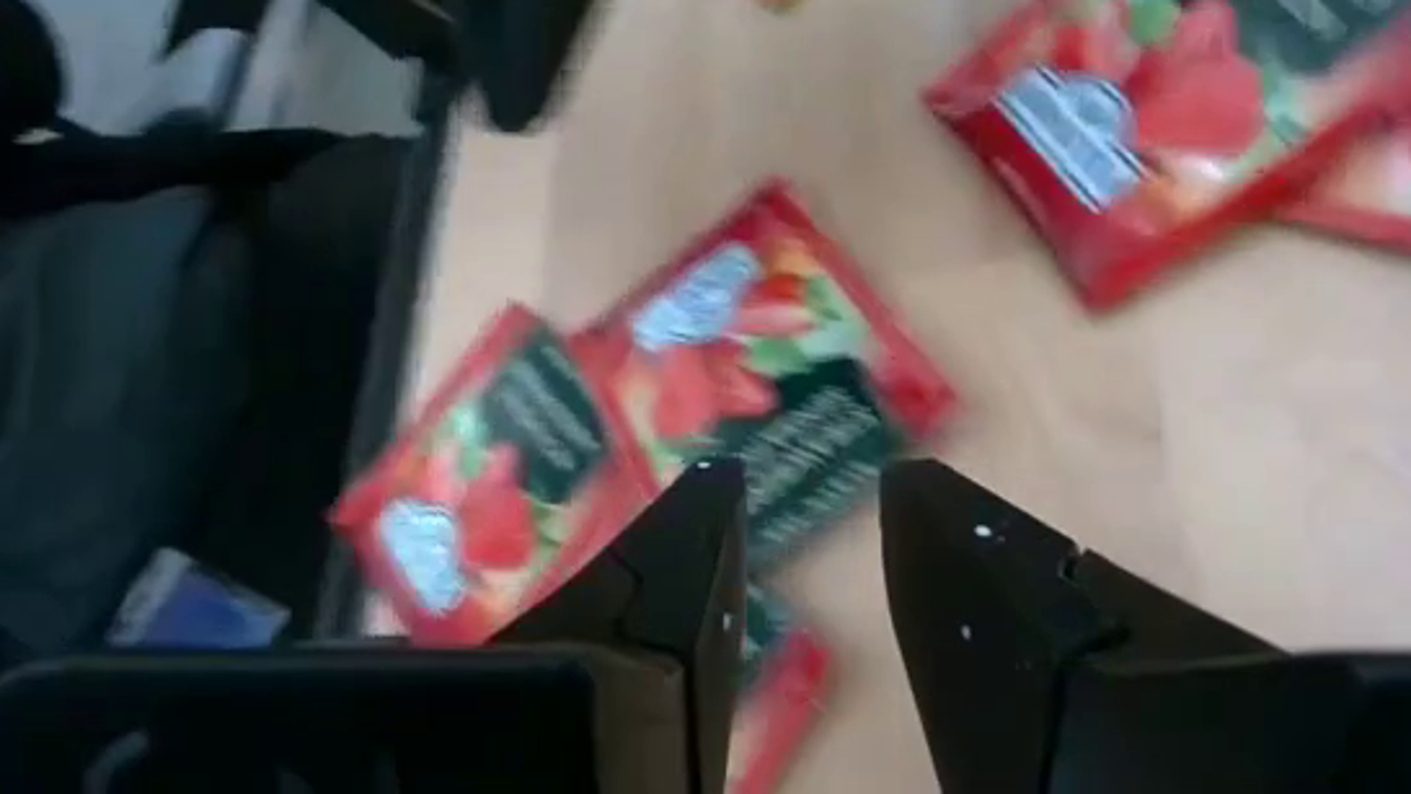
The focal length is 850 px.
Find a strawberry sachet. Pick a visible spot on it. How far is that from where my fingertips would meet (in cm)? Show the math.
Where the fingertips would meet: pixel (815, 479), depth ≈ 10.9 cm
Strawberry sachet: pixel (505, 487), depth ≈ 20.7 cm
Ahead = object depth − fingertip depth = 20.7 − 10.9 = 9.8 cm
Right of the fingertips ≈ -6.6 cm
Down from the fingertips ≈ 1.9 cm
Distance = √(ahead² + right² + down²) = √(9.8² + (-6.6)² + 1.9²) = 12.0 cm
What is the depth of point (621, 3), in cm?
26.9
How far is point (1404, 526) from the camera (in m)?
0.125
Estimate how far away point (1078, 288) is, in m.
0.162
